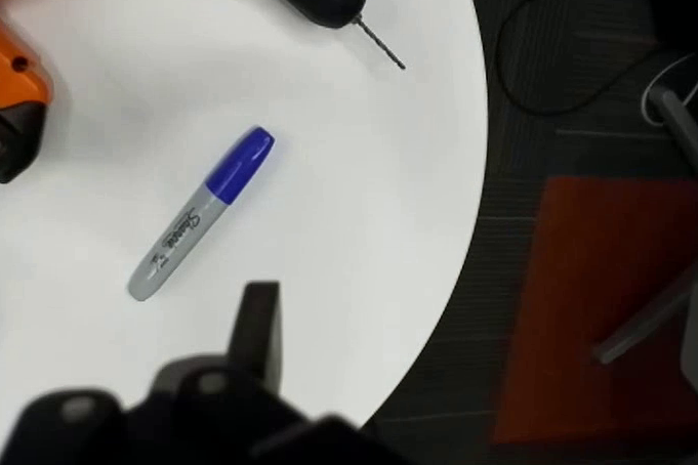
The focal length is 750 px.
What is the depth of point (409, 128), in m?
0.500
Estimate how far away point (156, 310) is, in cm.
49.7
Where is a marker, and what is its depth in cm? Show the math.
Pixel: (200, 211)
Edge pixels: (130, 294), (268, 133)
Apparent span = √((268 − 130)² + (294 − 133)²) = 212 px
True span ≈ 13.5 cm
Depth = focal length × true span ÷ apparent span = 750 × 13.5 ÷ 212 = 47.8 cm
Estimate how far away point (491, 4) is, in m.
1.339
